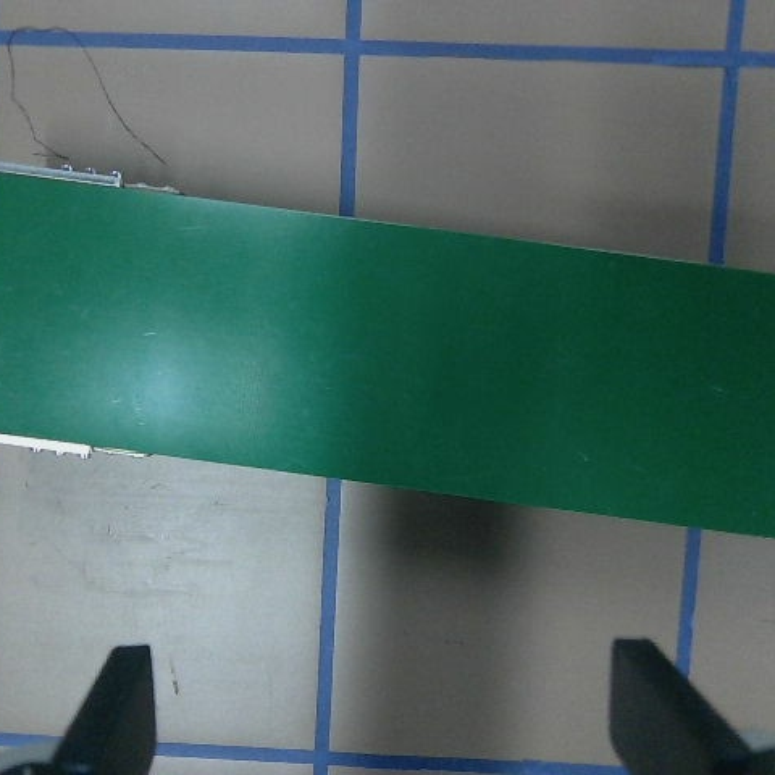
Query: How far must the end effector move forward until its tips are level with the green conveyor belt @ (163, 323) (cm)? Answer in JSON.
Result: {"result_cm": 27.6}
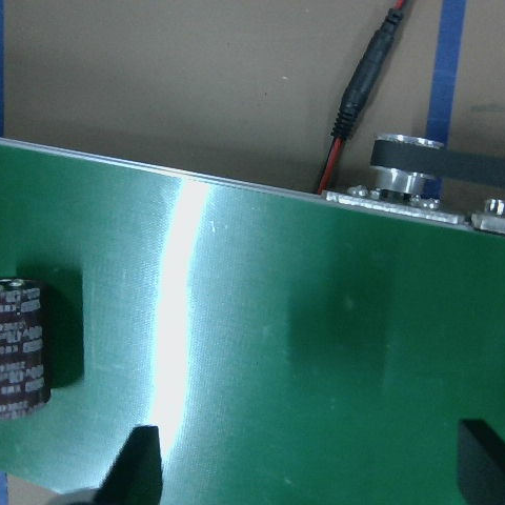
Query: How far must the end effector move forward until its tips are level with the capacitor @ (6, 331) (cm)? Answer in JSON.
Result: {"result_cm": 3.5}
